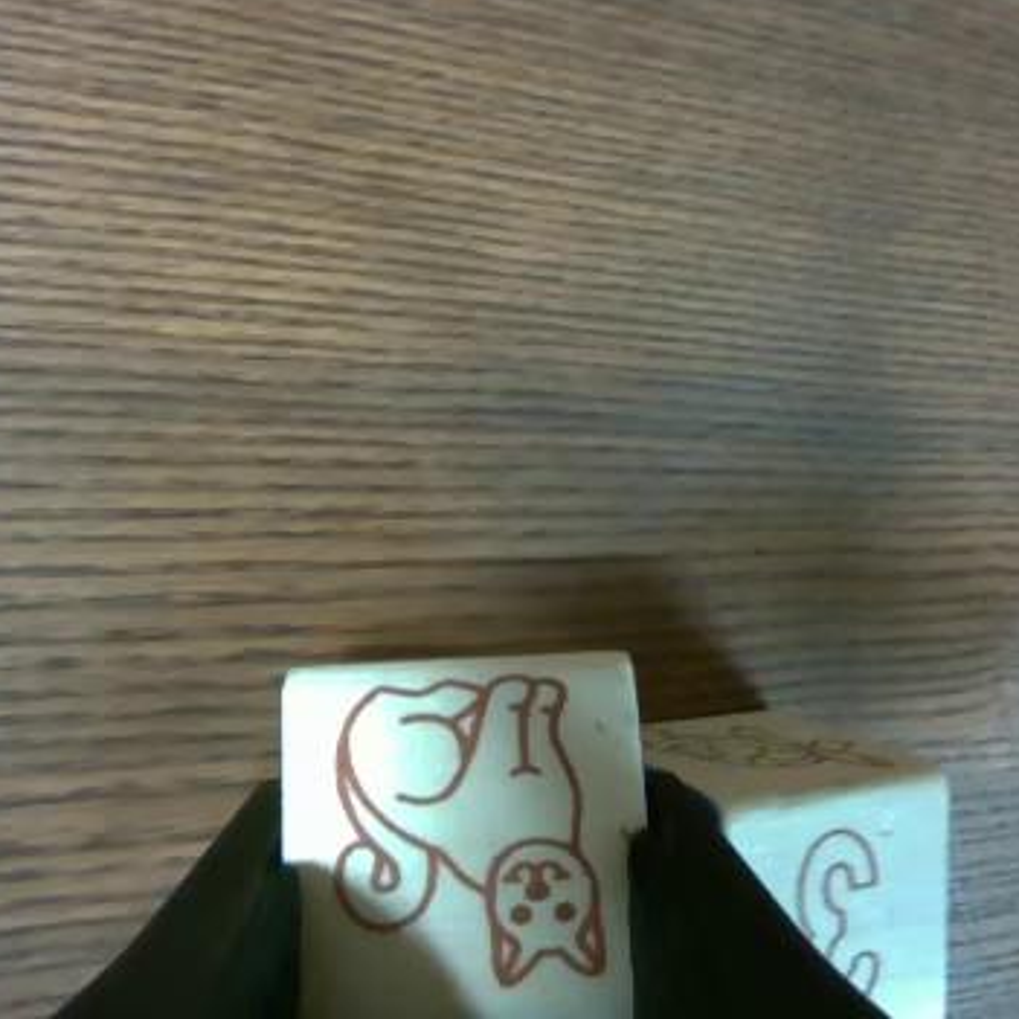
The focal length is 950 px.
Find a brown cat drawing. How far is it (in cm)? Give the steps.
Location: (454, 767)
Opposite edges: (349, 845), (580, 823)
Size in pixels = √((580 - 349)² + (845 - 823)²) = 232 px
True size ≈ 1.9 cm
Distance from the camera = focal length × true size / size in pixels = 950 × 1.9 / 232 = 7.8 cm
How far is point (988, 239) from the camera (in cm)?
14.5
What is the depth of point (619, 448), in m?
0.122
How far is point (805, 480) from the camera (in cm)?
13.3
